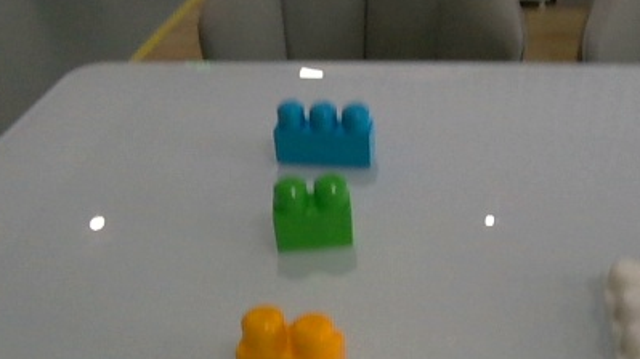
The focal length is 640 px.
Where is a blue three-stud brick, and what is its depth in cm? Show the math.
Pixel: (320, 140)
Opposite edges: (274, 131), (372, 135)
Apparent size = √((372 - 274)² + (135 - 131)²) = 98 px
Actual size ≈ 9.5 cm
Distance = focal length · actual size / apparent size = 640 · 9.5 / 98 = 62.0 cm
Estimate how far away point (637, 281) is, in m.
0.46
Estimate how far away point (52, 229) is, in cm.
58.2
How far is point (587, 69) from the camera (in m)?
0.83
